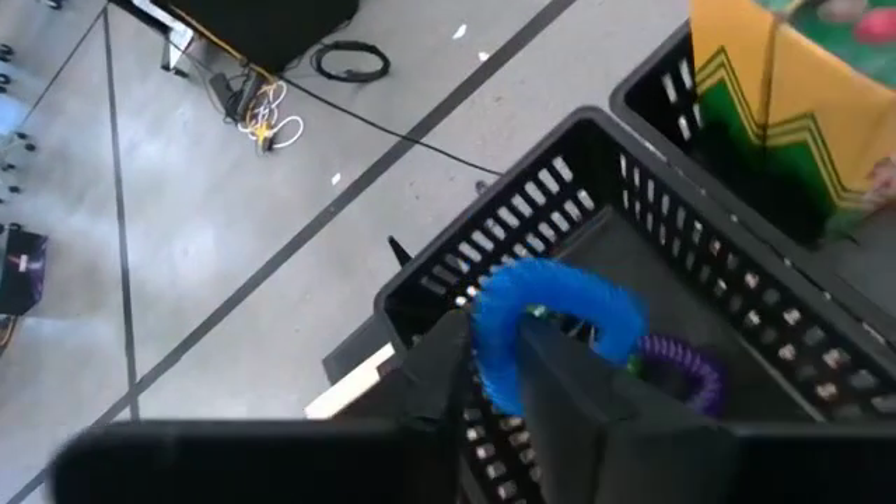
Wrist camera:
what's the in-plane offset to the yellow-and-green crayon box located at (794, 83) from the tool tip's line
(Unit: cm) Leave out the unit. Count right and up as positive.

[+6.9, +5.7]

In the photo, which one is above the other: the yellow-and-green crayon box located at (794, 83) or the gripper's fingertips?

the yellow-and-green crayon box located at (794, 83)

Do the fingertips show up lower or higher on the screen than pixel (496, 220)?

lower

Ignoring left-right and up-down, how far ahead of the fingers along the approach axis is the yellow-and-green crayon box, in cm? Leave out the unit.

1.4

